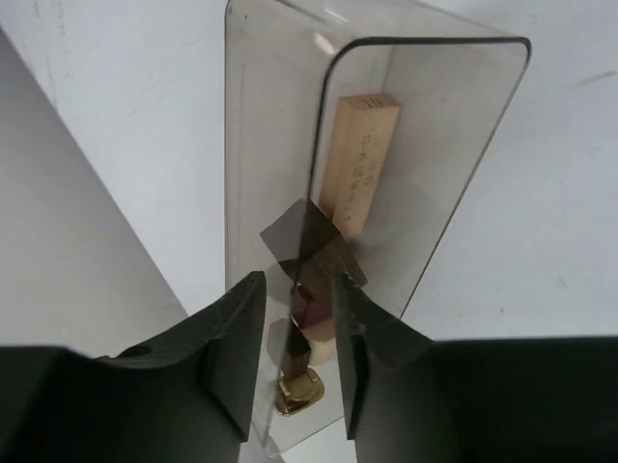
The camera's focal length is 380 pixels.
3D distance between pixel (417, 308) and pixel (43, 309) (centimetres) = 40.5
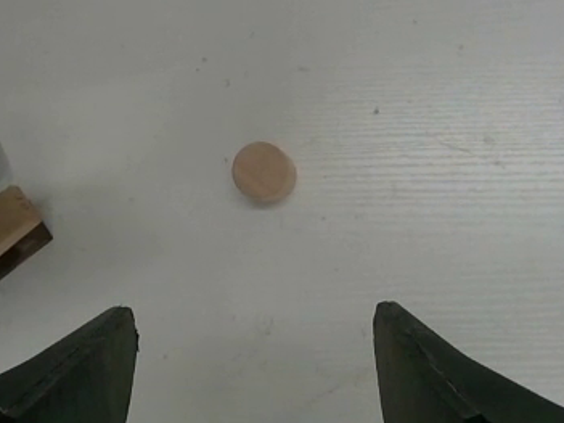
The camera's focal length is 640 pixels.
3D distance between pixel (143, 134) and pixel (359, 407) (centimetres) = 19.4
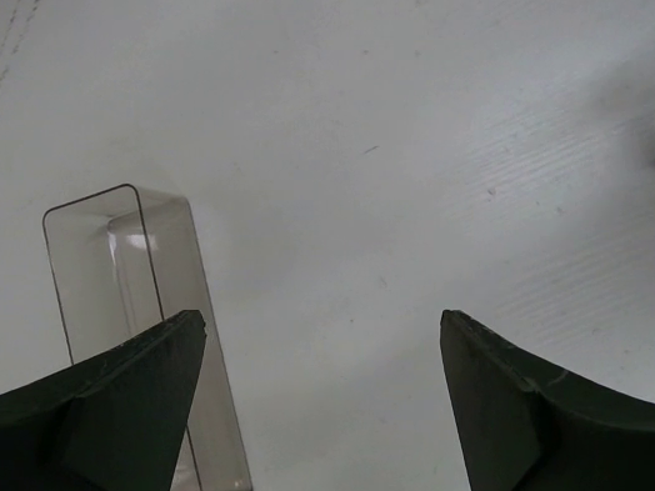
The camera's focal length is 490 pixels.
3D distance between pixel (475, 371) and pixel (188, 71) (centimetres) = 33.1
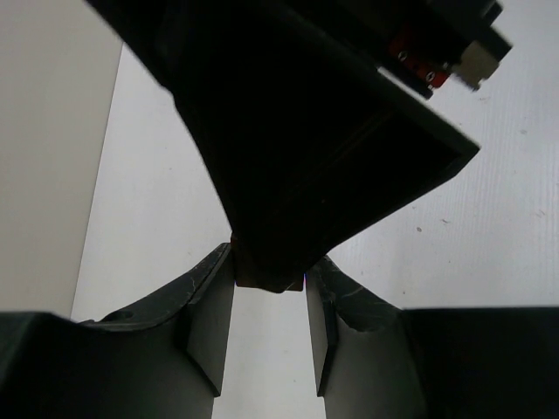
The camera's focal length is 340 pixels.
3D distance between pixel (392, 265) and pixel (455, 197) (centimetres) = 9.9
